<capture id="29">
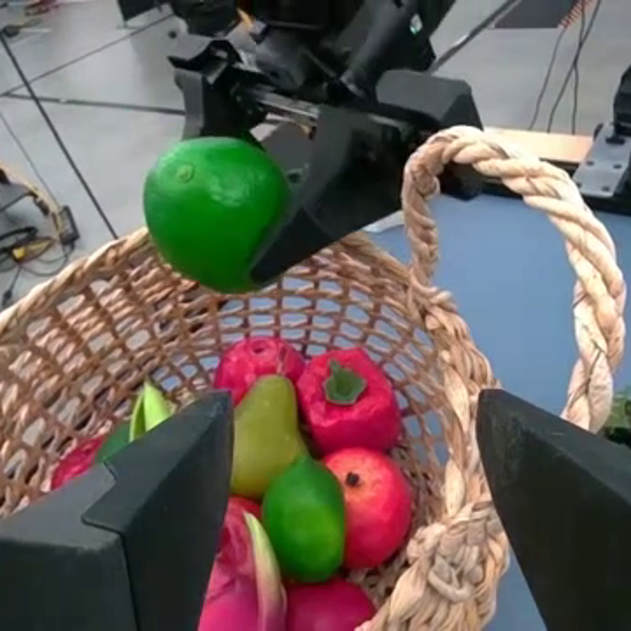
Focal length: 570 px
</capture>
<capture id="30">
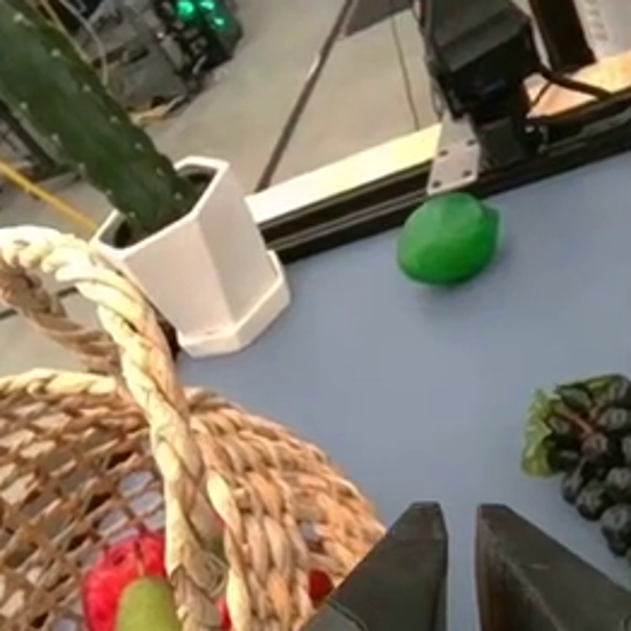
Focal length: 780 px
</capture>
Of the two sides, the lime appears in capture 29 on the left.
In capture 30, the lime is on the right.
